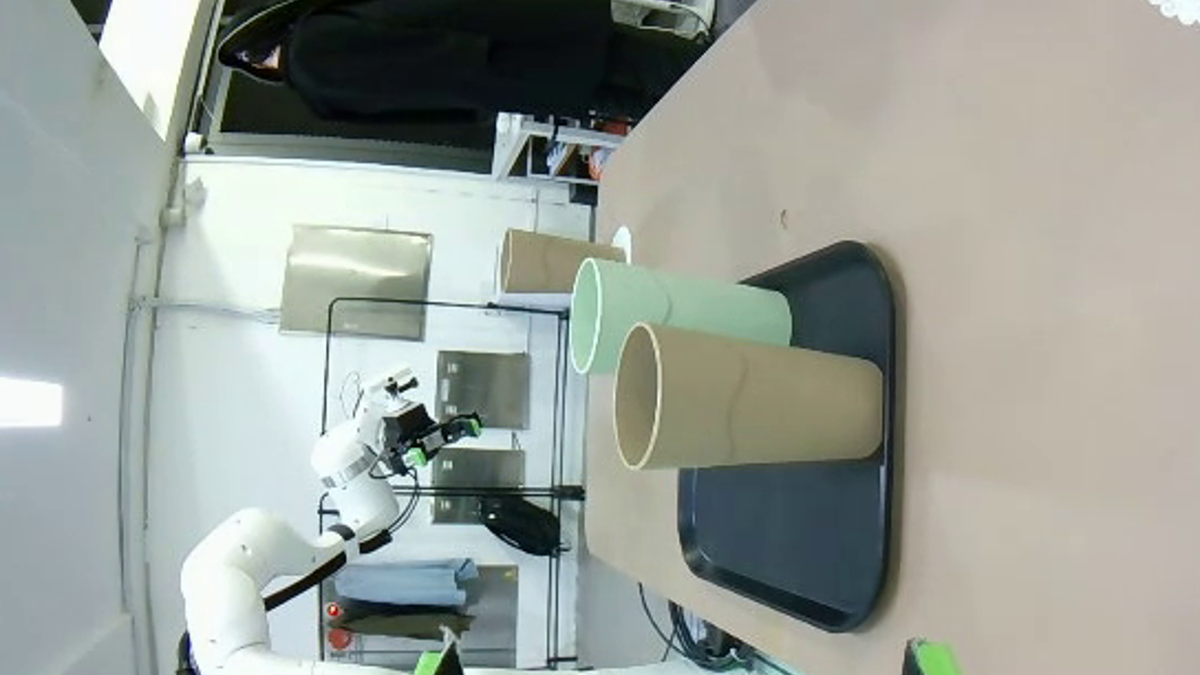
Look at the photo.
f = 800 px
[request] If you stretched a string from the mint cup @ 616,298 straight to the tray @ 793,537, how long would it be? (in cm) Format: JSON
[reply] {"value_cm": 22.2}
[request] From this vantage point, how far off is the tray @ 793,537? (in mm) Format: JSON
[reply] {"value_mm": 602}
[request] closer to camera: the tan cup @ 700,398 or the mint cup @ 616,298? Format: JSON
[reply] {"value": "tan cup"}
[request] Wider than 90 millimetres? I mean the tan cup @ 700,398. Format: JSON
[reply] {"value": false}
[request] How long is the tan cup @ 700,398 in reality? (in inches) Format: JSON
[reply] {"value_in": 6.6}
